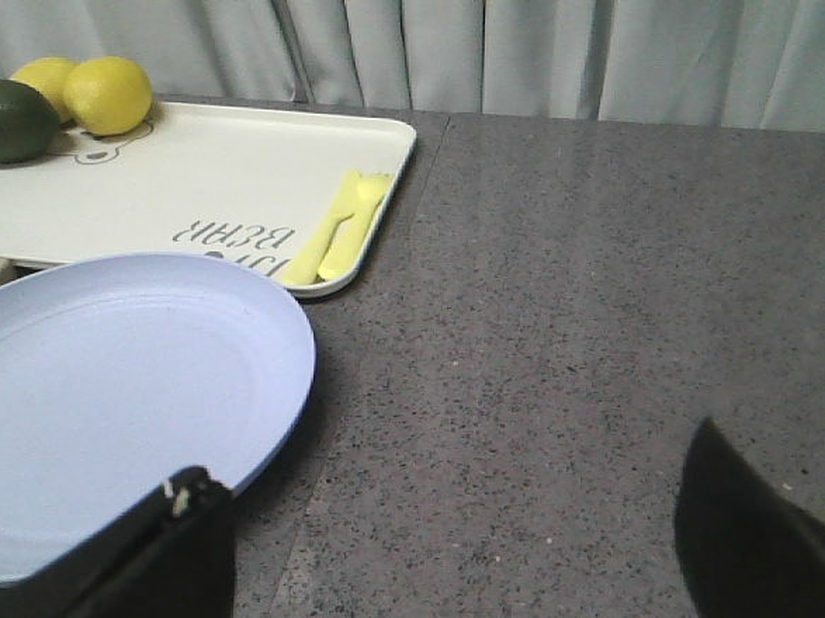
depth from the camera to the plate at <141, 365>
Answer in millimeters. About 403 mm.
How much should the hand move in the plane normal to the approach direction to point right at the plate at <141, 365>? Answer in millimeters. 175 mm to the left / 95 mm down.
